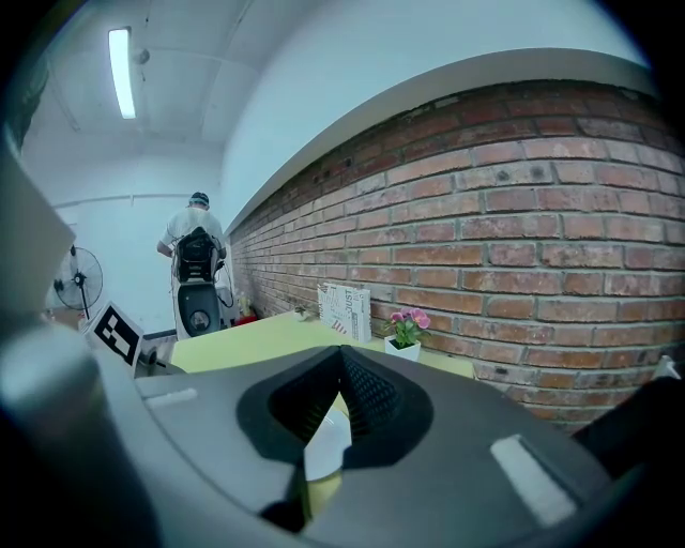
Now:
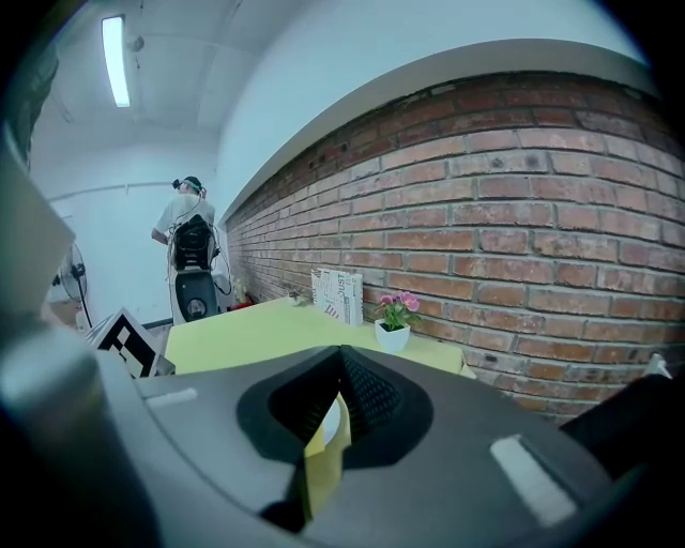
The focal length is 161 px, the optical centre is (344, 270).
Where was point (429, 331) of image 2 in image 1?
[439, 346]
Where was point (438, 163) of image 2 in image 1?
[444, 177]
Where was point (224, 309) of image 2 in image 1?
[227, 322]
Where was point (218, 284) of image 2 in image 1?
[222, 296]
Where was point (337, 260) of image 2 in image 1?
[344, 275]
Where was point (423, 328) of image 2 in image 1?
[433, 343]
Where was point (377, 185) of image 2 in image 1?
[383, 200]
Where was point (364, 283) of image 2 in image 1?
[372, 298]
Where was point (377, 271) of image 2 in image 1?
[385, 286]
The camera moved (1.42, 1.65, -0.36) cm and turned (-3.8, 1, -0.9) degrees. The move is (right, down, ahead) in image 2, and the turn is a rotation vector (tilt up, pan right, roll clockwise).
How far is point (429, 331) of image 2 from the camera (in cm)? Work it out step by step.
Same point in image 1: (439, 346)
Lens distortion: too large to triangulate
Depth by eye ≈ 40.8 cm
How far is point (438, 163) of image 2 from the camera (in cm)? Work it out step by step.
Same point in image 1: (444, 177)
Lens distortion: too large to triangulate
Depth by eye ≈ 32.7 cm
